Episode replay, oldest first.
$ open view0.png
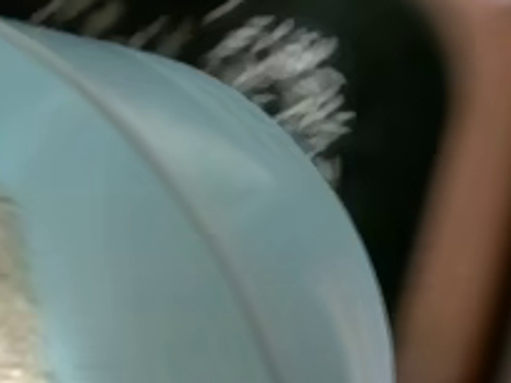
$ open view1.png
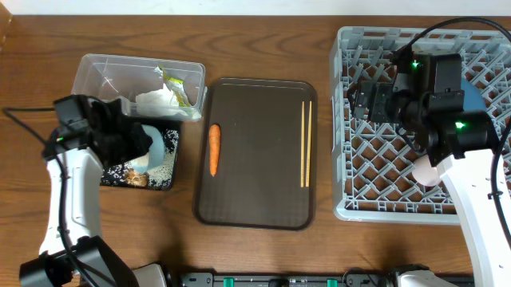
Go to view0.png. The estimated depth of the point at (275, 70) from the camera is 21 centimetres.
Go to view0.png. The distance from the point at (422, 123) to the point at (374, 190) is 2 centimetres.
